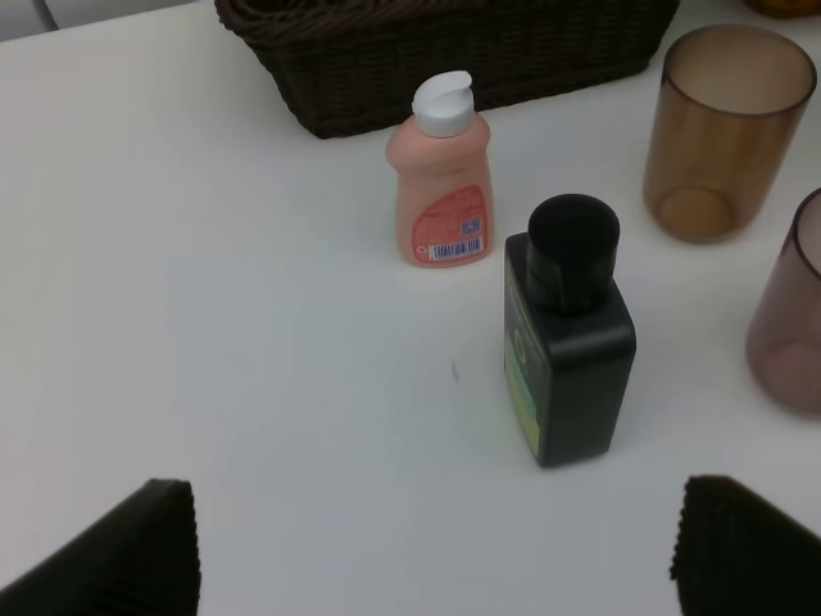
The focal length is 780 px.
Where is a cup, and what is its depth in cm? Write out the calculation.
Location: (736, 82)
Opposite edges: (668, 232), (760, 28)
Size in pixels = √((760 - 668)² + (232 - 28)²) = 224 px
True size ≈ 11.4 cm
Depth = focal length × true size / size in pixels = 780 × 11.4 / 224 = 39.7 cm
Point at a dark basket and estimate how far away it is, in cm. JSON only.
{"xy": [349, 63], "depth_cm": 46.6}
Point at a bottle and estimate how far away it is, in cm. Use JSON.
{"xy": [568, 324], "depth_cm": 28.9}
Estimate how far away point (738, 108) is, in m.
0.417
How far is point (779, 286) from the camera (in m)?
0.331
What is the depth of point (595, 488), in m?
0.371
